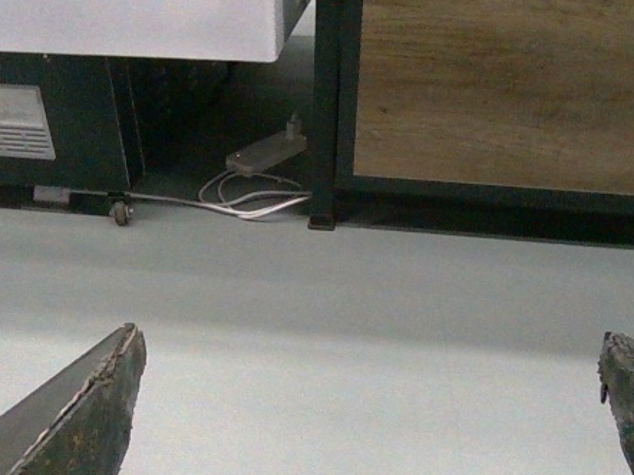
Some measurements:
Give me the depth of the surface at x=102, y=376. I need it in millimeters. Approximately 83 millimeters.
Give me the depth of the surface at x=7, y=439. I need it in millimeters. Approximately 70 millimeters.
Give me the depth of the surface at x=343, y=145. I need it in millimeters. Approximately 983 millimeters.
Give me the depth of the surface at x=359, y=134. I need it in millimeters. Approximately 967 millimeters.
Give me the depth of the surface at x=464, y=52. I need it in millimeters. Approximately 871 millimeters.
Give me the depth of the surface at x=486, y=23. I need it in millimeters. Approximately 845 millimeters.
